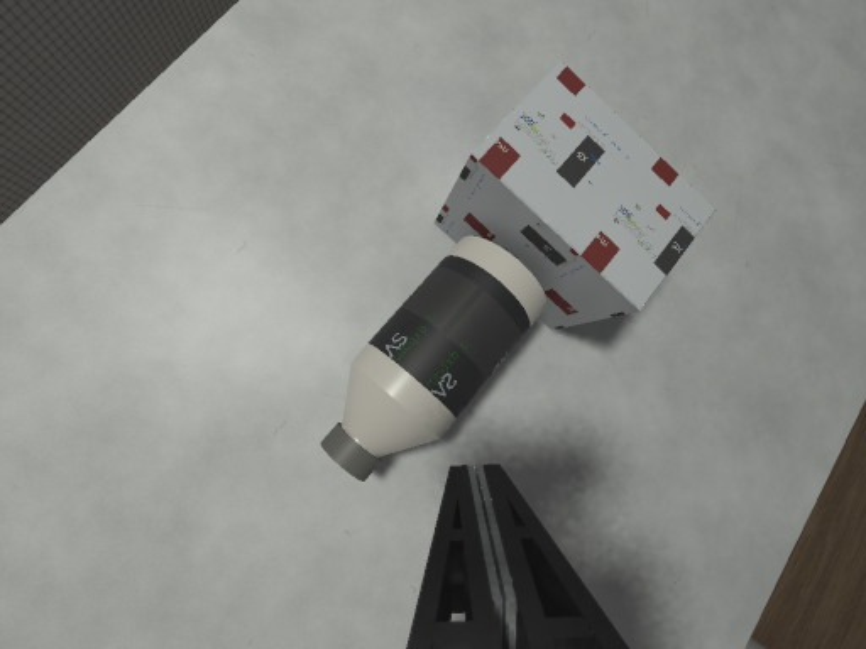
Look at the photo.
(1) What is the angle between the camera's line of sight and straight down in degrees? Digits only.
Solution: 12
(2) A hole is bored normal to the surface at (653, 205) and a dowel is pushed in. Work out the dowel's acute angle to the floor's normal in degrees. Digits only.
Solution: 0
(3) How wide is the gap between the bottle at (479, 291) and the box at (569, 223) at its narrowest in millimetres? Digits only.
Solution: 8
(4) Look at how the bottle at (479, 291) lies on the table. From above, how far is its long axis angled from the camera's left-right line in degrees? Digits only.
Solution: 49
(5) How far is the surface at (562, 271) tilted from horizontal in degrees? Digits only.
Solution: 90
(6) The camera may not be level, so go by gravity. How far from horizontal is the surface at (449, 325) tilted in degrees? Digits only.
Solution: 13
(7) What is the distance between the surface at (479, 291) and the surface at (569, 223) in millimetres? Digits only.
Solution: 51
